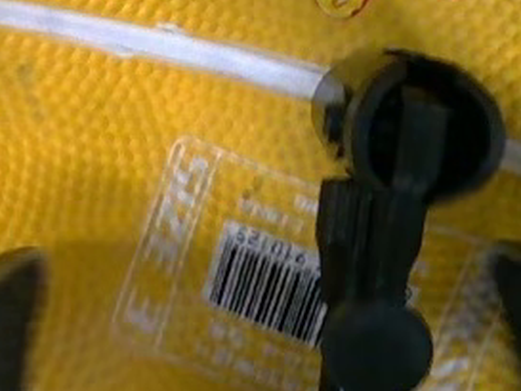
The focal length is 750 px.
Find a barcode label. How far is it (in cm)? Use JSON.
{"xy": [262, 279], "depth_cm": 10.8}
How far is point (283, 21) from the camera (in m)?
0.105
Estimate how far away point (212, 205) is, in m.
0.109
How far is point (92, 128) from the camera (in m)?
0.108
